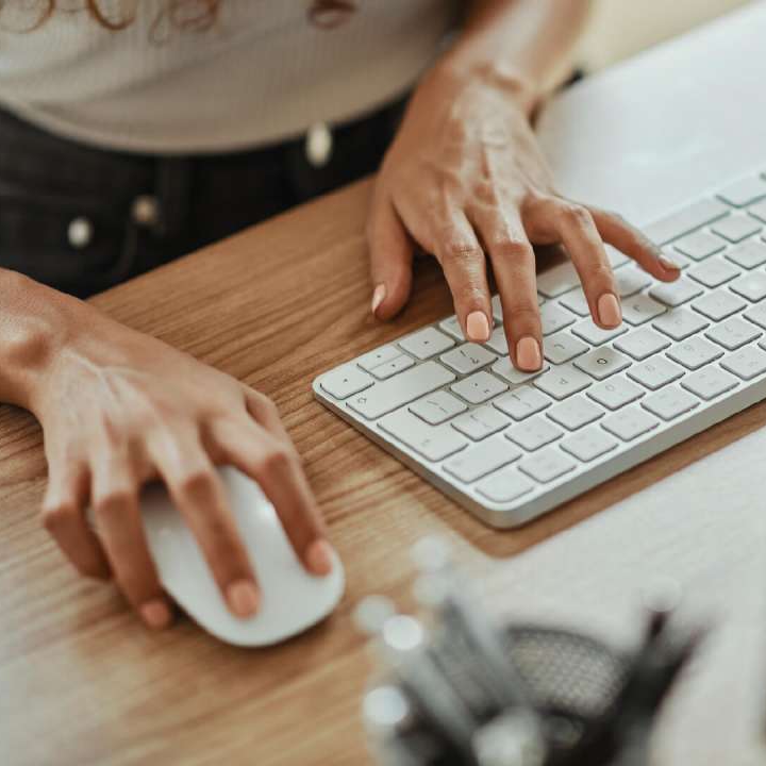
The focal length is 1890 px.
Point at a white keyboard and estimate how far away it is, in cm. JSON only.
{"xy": [625, 367], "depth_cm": 67.8}
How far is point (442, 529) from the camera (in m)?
0.631
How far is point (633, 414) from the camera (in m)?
0.656
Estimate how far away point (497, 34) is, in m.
0.898
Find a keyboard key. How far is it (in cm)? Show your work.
Location: (400, 390)
Opposite edges: (353, 409), (448, 369)
Apparent size = √((448 - 353)² + (409 - 369)²) = 103 px
Real size ≈ 3.7 cm
Distance from the camera = focal length · real size / apparent size = 1890 · 3.7 / 103 = 67.9 cm
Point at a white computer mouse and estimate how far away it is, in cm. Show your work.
Location: (265, 555)
Opposite edges: (139, 505), (321, 619)
Apparent size = √((321 - 139)² + (619 - 505)²) = 215 px
Real size ≈ 6.8 cm
Distance from the camera = focal length · real size / apparent size = 1890 · 6.8 / 215 = 59.8 cm
